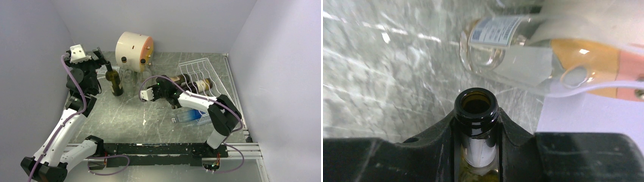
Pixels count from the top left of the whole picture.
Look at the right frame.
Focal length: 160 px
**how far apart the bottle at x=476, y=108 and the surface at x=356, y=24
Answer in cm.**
13.5 cm

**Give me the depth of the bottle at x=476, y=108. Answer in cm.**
12.3 cm

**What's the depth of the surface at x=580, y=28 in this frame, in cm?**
20.4 cm

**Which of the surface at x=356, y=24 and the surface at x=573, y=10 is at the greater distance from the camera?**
the surface at x=573, y=10

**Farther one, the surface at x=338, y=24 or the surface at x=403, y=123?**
the surface at x=403, y=123

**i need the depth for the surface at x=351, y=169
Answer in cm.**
3.1 cm

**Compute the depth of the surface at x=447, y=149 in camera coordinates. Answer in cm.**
8.9 cm

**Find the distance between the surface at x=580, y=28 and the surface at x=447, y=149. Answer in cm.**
21.0 cm

